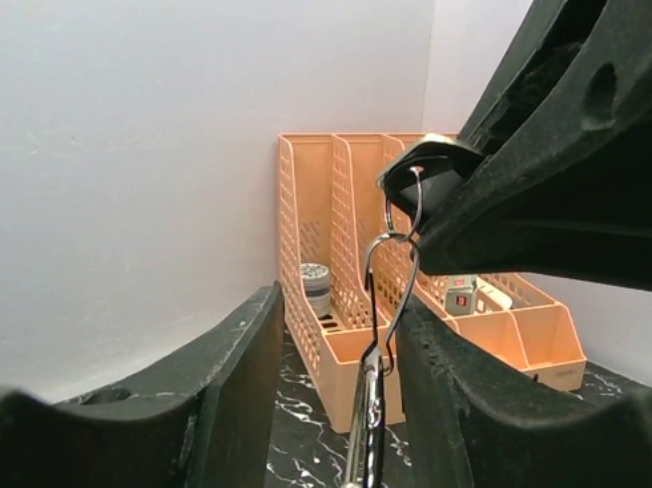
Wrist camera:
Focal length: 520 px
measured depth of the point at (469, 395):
7 centimeters.
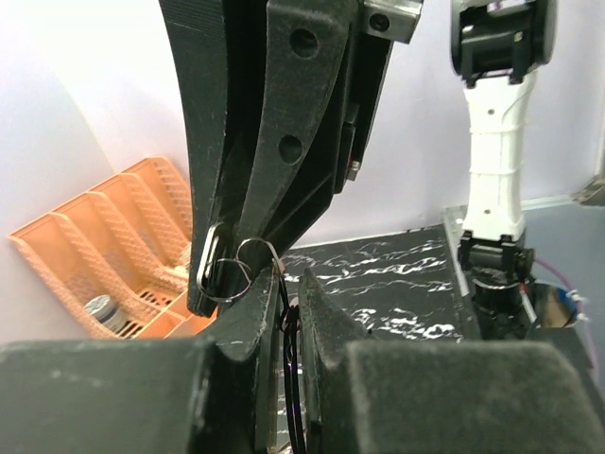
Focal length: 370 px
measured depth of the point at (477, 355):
3 centimeters.
